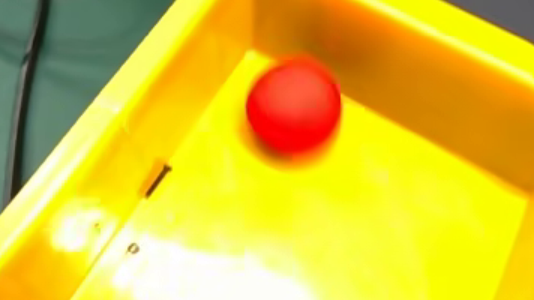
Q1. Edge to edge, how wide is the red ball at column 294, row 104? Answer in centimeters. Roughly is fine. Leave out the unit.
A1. 4

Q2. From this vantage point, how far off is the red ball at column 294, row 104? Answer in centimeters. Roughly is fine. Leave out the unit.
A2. 20

